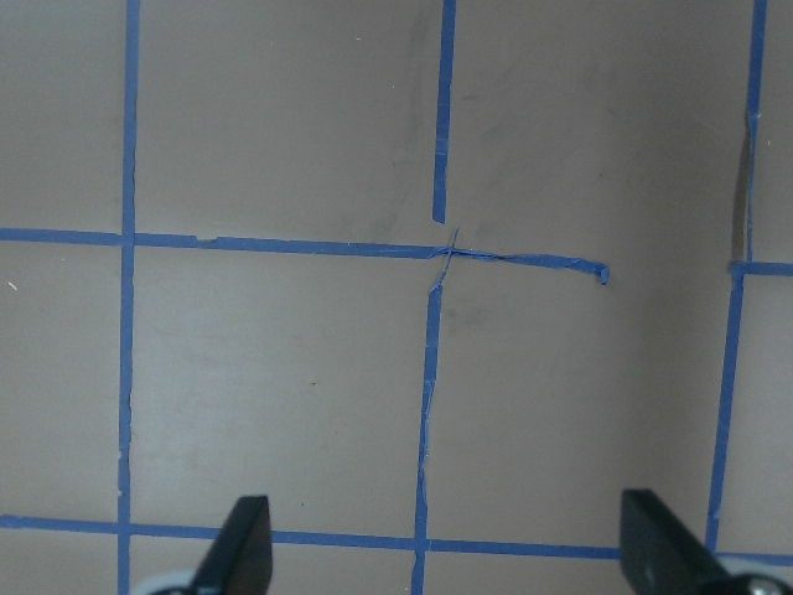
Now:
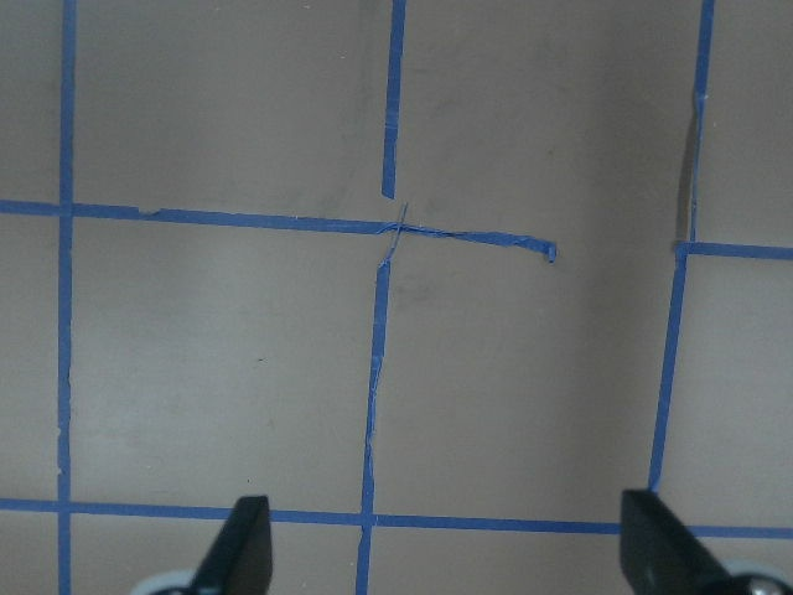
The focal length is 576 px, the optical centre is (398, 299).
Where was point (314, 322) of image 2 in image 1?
[366, 346]
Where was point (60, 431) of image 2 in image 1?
[120, 454]
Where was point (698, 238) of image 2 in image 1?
[754, 258]
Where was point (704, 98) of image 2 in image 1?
[757, 117]
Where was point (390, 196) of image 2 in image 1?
[441, 221]
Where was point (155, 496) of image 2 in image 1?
[211, 519]
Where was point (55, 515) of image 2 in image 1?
[114, 536]
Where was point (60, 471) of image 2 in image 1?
[120, 493]
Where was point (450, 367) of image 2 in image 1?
[502, 390]
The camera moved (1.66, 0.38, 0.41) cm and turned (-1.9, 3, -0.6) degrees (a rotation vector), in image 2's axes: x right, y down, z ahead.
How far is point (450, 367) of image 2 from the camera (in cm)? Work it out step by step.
Match in image 1: (502, 390)
Lens distortion: small
Without the rotation = (502, 390) rotated by (1.9, -3, 0.6) degrees = (470, 371)
Disparity in x = 470 - 450 = 20 px
Pixels from centre = 470 - 398 = 72 px
Depth = (focal length × move right - pixels from centre × move ahead) / disparity = (576 × 1.66 - 72 × 0.41) / 20 = (956.16 - 29.52) / 20 = 926.64 / 20 = 46.3 cm
